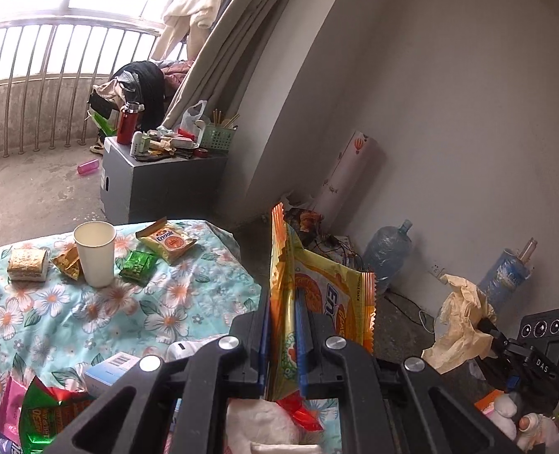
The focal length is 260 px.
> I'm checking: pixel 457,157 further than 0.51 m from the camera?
yep
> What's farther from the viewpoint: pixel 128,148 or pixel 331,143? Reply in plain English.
From the camera's viewpoint, the farther of pixel 128,148 and pixel 331,143 is pixel 331,143.
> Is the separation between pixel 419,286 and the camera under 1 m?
nope
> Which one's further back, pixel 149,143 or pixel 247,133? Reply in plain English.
Of the two, pixel 149,143 and pixel 247,133, the farther is pixel 247,133.
